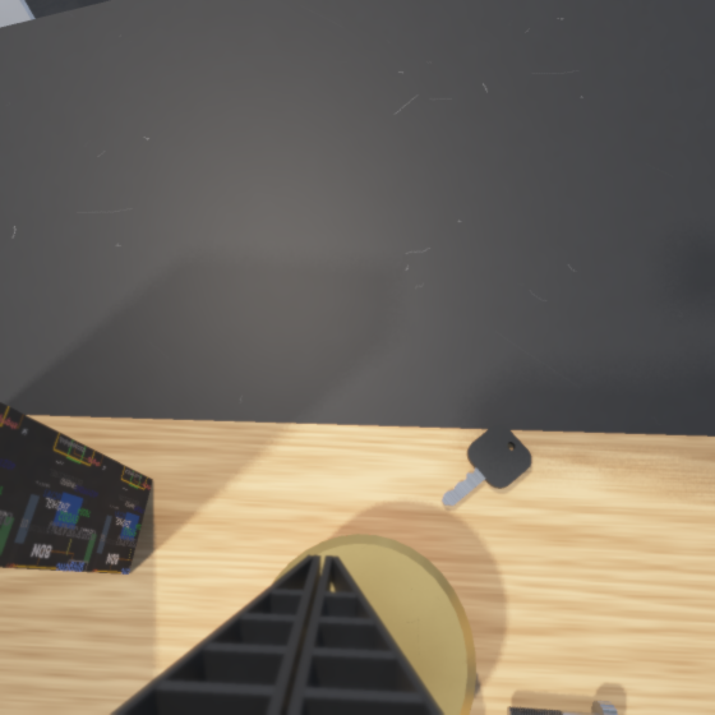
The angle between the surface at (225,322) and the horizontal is 0 degrees.
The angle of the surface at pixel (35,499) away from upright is 0 degrees.
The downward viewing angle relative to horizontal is 65 degrees.
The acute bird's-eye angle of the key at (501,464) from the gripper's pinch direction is 40 degrees.
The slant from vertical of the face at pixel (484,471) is 86 degrees.
